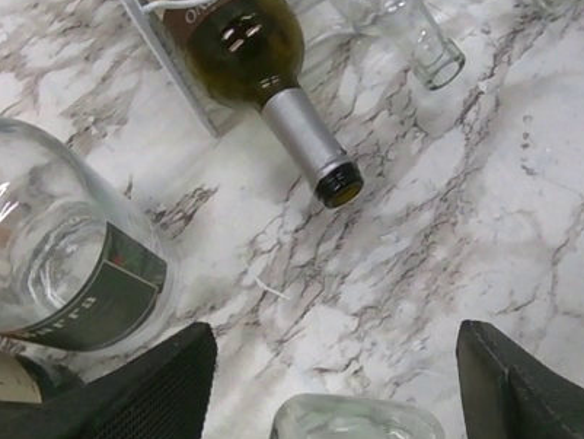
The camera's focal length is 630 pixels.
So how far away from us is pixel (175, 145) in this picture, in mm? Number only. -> 432
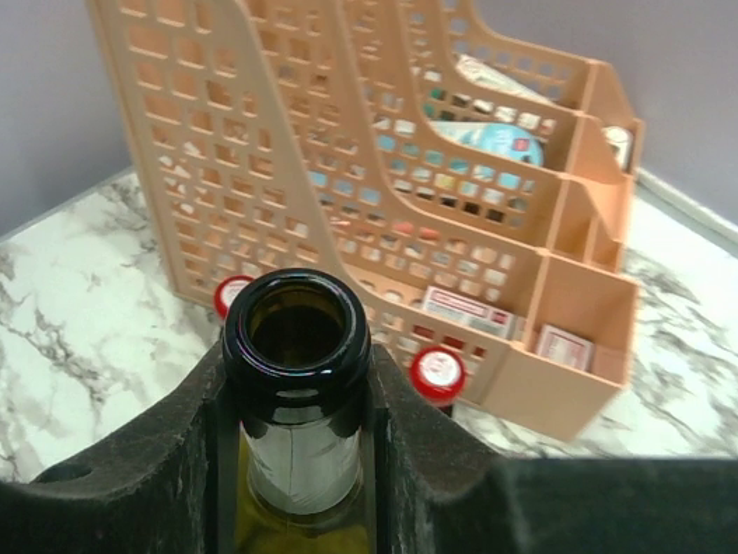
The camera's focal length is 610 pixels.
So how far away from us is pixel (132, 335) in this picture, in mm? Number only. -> 451
